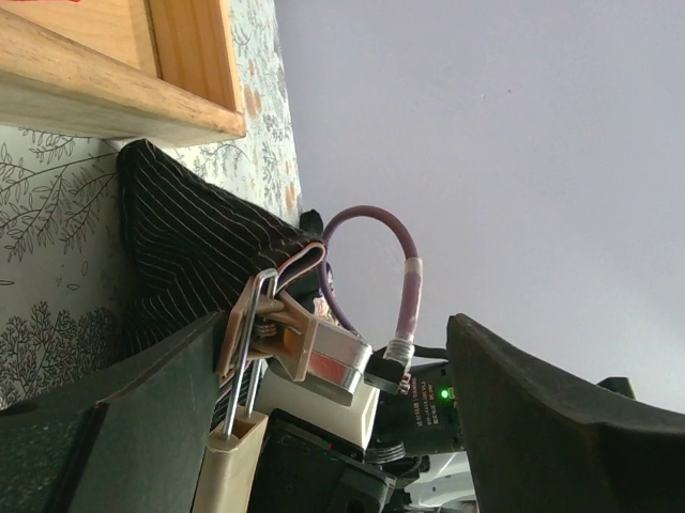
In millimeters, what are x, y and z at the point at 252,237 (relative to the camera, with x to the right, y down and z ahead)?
(-44, -9, 224)

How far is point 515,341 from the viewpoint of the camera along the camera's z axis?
0.89 m

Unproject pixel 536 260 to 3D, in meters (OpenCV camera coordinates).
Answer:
(0.361, 0.007, 0.852)

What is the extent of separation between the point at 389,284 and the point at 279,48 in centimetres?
45.4

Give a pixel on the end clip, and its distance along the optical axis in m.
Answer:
(269, 331), 0.168 m

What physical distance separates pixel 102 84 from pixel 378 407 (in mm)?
223

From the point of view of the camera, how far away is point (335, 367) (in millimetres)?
184

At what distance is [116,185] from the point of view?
25.0cm

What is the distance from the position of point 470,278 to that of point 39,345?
2.539ft

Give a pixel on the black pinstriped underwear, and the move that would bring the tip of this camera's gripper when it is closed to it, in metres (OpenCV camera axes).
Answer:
(178, 257), offset (-0.081, -0.021, 0.084)

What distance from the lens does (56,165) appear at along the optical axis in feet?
0.67

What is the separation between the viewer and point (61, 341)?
0.641 feet

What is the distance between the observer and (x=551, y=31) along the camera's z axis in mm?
772

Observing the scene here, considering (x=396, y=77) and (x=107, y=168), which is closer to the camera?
(x=107, y=168)

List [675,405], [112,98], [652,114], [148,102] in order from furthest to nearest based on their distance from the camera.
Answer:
[675,405], [652,114], [148,102], [112,98]

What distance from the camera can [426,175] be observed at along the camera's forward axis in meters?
0.83

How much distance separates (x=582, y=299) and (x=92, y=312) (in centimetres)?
86.3

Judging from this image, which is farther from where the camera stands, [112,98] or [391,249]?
[391,249]

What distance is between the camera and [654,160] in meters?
0.80
